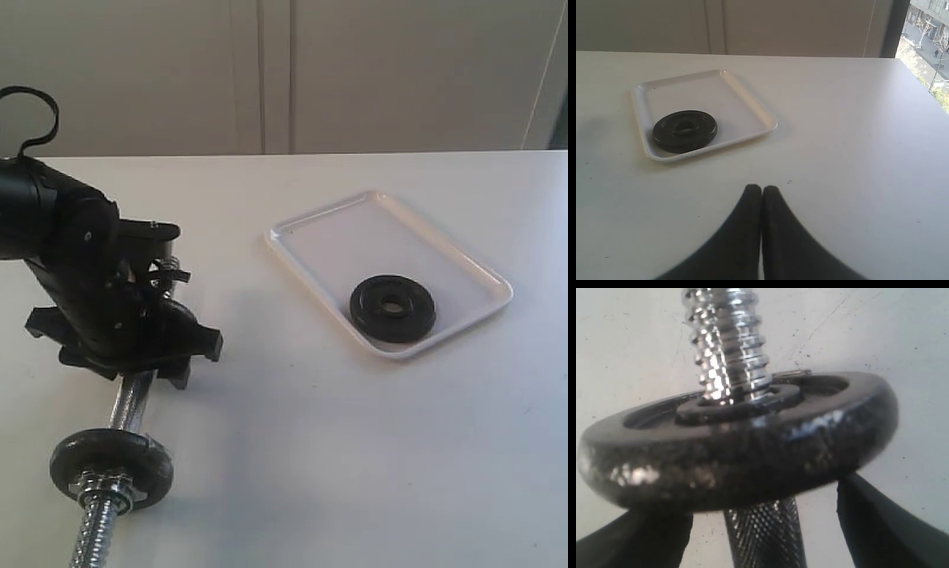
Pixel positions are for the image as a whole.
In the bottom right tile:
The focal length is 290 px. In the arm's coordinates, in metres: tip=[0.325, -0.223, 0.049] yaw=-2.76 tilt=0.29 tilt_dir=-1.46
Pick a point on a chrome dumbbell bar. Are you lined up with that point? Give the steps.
Chrome dumbbell bar: pixel (762, 532)
Spot straight below the gripper: (765, 491)
Gap right in the picture ~ -0.004 m
Gap up in the picture ~ -0.002 m
Picture right, in the arm's axes = (cos(yaw), sin(yaw)) = (cos(-2.76), sin(-2.76)) = (-0.928, -0.372)
Picture up, in the arm's axes = (-sin(yaw), cos(yaw)) = (0.372, -0.928)
Move = gap right * picture right + gap up * picture up = -0.004 * (-0.928, -0.372) + (-0.002) * (0.372, -0.928) = (0.003, 0.003) m
Target = tip + move = (0.325, -0.223) + (0.003, 0.003) = (0.328, -0.220) m
Length of the move = sqrt(0.003**2 + 0.003**2) = 0.004 m
Lined up (within 0.02 m)? 0.004 < 0.02, so yes
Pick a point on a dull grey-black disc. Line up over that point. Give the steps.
Dull grey-black disc: pixel (738, 457)
Spot straight below the gripper: (765, 491)
Gap right in the picture ~ -0.011 m
Gap up in the picture ~ 0.030 m
Picture right, in the arm's axes = (cos(yaw), sin(yaw)) = (cos(-2.76), sin(-2.76)) = (-0.928, -0.372)
Picture up, in the arm's axes = (-sin(yaw), cos(yaw)) = (0.372, -0.928)
Move = gap right * picture right + gap up * picture up = -0.011 * (-0.928, -0.372) + 0.030 * (0.372, -0.928) = (0.021, -0.024) m
Target = tip + move = (0.325, -0.223) + (0.021, -0.024) = (0.346, -0.247) m
Length of the move = sqrt(0.021**2 + (-0.024)**2) = 0.032 m
Already lined up (within 0.02 m)? 0.032 >= 0.02, so no
